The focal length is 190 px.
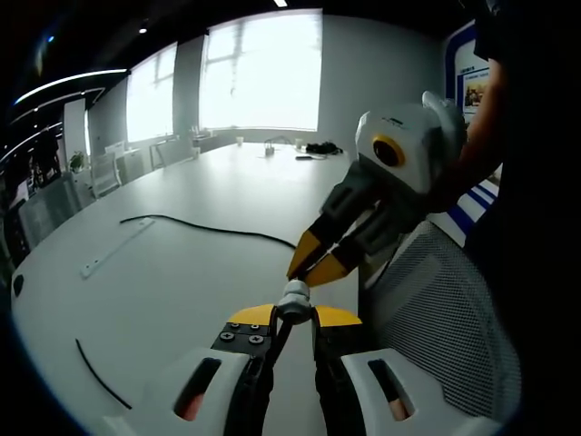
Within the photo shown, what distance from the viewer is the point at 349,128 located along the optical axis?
7.082 ft

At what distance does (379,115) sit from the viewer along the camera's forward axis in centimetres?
11.1

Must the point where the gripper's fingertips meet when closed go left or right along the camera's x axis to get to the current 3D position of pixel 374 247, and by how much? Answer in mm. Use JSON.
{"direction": "right", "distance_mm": 64}

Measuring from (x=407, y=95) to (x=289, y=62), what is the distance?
63.64 inches

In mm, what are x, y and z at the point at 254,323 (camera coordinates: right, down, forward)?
(-20, 53, 87)

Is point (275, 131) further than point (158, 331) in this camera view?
Yes

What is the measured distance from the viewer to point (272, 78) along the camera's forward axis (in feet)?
7.048

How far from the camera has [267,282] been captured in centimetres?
32.8

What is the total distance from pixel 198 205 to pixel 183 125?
10.748 feet

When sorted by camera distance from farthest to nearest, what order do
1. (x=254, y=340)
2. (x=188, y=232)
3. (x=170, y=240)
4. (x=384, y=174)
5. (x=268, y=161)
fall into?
(x=268, y=161)
(x=188, y=232)
(x=170, y=240)
(x=384, y=174)
(x=254, y=340)

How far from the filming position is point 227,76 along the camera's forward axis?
2.264m

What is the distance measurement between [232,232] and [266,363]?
42.3 cm

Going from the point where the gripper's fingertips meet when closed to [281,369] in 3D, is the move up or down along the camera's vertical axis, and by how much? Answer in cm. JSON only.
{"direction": "down", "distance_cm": 13.3}

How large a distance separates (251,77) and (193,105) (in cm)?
119.6

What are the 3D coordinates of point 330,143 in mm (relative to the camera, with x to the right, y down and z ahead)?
(332, -685, 1605)

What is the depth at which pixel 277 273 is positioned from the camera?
34.9 centimetres

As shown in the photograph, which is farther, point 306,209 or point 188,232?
point 306,209

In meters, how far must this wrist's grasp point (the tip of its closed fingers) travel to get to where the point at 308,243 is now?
0.071

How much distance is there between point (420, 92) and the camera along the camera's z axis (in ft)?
5.219

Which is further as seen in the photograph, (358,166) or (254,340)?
(358,166)

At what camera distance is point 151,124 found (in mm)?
2886

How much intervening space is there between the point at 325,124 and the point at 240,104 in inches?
53.23

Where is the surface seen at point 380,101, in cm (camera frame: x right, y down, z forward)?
(107.0, -146.3, 185.4)

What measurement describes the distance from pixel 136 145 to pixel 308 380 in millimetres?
4809

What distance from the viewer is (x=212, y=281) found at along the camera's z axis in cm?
31.7

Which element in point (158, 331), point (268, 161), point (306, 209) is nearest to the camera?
point (158, 331)

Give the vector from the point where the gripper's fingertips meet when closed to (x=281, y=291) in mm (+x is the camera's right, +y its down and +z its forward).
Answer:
(-24, 63, 199)
